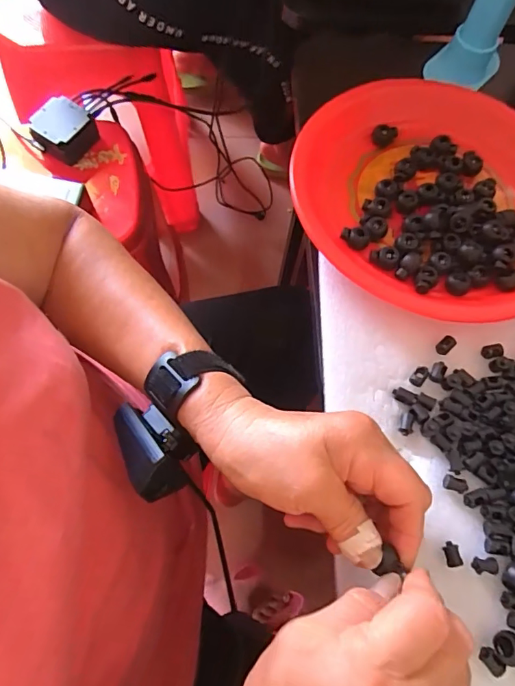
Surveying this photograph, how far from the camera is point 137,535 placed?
0.327 metres

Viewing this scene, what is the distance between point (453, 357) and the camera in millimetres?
340

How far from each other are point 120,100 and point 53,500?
0.762m

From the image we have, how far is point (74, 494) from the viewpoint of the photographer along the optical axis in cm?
27.0

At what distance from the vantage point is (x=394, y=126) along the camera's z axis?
0.415m

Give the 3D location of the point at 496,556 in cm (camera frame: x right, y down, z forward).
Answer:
(14.8, 13.3, 29.3)

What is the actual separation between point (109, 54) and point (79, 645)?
82.8cm

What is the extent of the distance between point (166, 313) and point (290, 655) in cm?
22.0

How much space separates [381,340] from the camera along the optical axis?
345 millimetres

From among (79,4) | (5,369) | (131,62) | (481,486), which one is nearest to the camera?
(5,369)

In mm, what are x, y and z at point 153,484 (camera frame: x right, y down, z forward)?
(-65, 89, 296)

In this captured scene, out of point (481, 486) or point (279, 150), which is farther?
point (279, 150)

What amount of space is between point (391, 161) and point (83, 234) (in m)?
0.263

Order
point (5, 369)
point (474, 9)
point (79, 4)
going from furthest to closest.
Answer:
1. point (79, 4)
2. point (474, 9)
3. point (5, 369)

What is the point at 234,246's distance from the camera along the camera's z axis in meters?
1.207

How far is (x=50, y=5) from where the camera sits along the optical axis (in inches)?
28.62

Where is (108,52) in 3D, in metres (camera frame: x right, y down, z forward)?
(-0.242, -0.473, 0.766)

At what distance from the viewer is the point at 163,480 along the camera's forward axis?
29.9 centimetres

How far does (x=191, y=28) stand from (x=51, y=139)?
0.946 ft

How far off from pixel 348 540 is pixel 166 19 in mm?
794

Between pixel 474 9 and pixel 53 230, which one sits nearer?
pixel 53 230

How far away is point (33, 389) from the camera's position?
263 mm

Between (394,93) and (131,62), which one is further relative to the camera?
(131,62)
